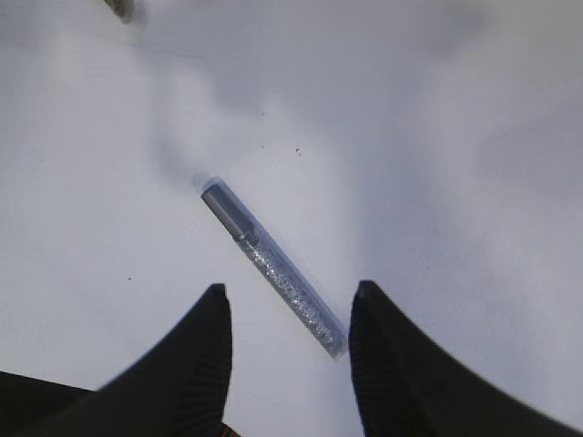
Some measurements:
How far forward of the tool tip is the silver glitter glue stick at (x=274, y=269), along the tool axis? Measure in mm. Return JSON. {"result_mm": 114}
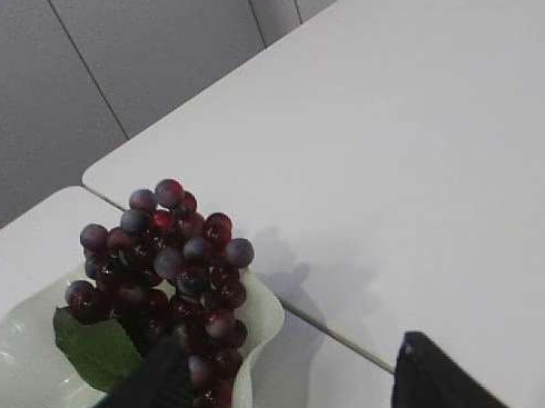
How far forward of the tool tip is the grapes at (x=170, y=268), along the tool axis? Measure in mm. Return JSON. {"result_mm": 195}
